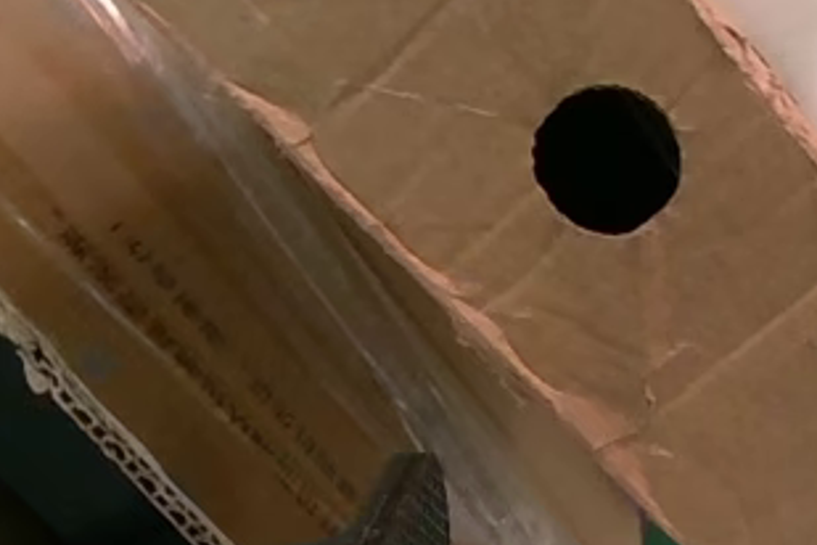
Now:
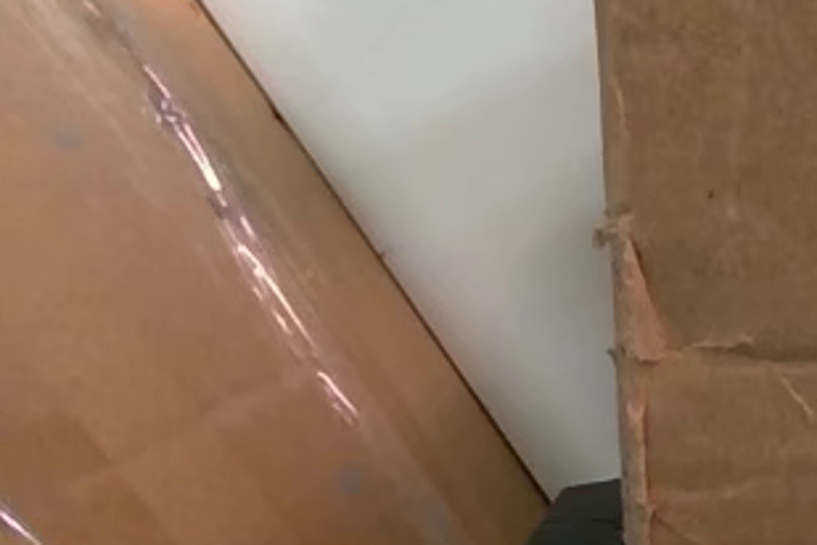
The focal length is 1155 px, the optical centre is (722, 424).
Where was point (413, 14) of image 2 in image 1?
out of view
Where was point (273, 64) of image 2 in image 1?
out of view
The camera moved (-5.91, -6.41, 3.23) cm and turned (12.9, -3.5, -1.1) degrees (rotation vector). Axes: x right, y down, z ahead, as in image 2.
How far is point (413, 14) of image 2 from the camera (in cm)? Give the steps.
In image 1: out of view, so can't triangulate
Depth ≈ 28.0 cm
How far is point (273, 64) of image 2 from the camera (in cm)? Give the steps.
In image 1: out of view, so can't triangulate
Depth ≈ 28.2 cm
